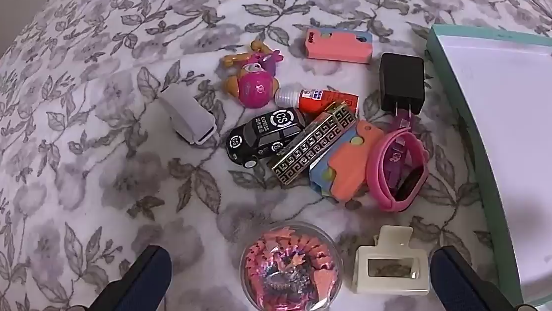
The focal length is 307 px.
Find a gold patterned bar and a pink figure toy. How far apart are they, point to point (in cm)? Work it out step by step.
Gold patterned bar: pixel (315, 145), depth ≈ 24.2 cm
Pink figure toy: pixel (250, 77), depth ≈ 25.9 cm
Offset in the image plane ≈ 8.1 cm
Depth offset = 25.9 − 24.2 = 1.7 cm
Straight-line distance = √(offset in the image plane² + depth offset²) = √(8.1² + 1.7²) = 8.3 cm
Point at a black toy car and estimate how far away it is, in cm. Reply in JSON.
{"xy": [263, 137], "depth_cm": 24.4}
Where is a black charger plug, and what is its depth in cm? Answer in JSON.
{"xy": [401, 84], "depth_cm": 26.0}
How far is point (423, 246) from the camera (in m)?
0.221
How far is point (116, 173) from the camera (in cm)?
26.3
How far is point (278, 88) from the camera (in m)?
0.286
